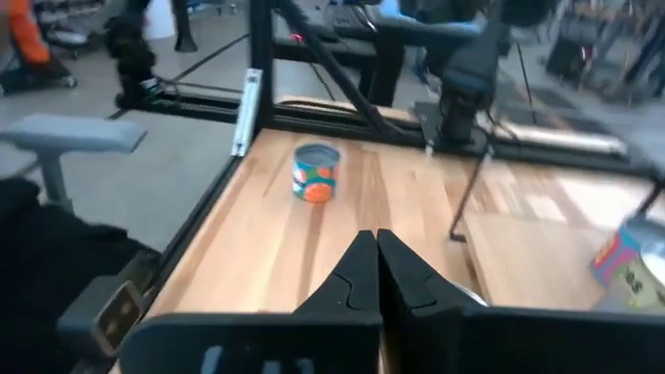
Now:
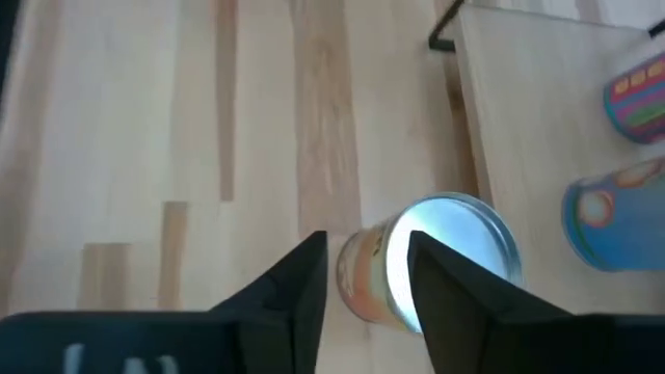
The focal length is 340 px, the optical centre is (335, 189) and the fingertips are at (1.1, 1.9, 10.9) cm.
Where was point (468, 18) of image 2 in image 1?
[470, 216]
